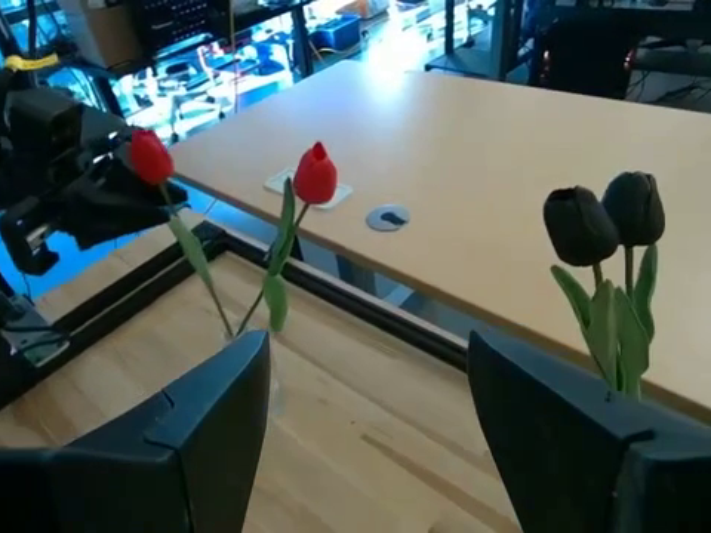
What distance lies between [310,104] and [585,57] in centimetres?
207.8

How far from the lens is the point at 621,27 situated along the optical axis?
8.355ft

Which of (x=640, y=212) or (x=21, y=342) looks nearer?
(x=640, y=212)

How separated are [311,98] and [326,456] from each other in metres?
1.114

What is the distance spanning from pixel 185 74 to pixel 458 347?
3.393 metres

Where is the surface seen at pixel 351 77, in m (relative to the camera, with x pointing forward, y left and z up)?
(1.502, 0.013, 0.590)

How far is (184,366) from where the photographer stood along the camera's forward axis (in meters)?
0.643

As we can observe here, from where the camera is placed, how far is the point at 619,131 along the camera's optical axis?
3.371 feet

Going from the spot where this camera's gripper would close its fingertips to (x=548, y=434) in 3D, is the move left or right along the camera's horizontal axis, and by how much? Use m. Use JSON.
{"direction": "right", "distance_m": 0.025}

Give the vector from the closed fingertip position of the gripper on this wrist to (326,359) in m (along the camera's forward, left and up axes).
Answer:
(0.518, 0.043, -0.102)

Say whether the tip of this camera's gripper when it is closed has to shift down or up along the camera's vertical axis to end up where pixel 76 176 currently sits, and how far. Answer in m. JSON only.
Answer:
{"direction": "up", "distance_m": 0.093}

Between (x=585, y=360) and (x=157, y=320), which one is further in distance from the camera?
(x=157, y=320)

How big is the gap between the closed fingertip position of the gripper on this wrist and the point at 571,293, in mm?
258

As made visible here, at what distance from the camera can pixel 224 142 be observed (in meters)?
1.215

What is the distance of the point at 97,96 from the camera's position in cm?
257.7

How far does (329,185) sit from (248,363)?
13.15 inches

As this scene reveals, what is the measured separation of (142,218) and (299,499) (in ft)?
1.043

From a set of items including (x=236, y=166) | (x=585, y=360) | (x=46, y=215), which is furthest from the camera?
(x=236, y=166)

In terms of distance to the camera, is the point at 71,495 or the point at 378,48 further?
the point at 378,48

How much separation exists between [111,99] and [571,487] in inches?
115.92

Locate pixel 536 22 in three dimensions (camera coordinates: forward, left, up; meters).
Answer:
(2.890, -1.070, 1.443)

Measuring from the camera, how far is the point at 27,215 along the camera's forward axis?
34.2 centimetres

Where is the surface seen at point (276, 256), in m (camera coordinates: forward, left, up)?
(0.461, 0.077, 0.009)

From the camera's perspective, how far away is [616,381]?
310mm

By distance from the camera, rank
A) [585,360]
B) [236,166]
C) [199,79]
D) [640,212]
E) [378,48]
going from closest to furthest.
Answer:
[640,212] → [585,360] → [236,166] → [199,79] → [378,48]

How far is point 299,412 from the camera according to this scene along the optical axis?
0.569 meters

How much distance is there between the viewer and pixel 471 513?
18.25 inches
